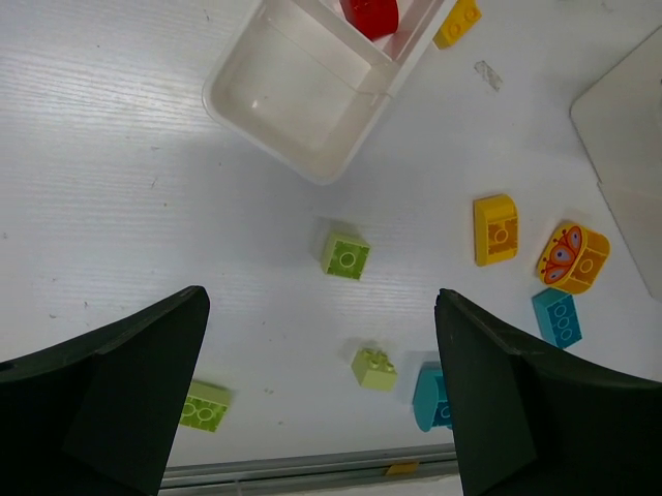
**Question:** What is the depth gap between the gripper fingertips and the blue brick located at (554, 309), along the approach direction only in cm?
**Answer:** 13.1 cm

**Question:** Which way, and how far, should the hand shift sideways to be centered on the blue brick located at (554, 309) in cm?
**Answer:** 22.8 cm to the right

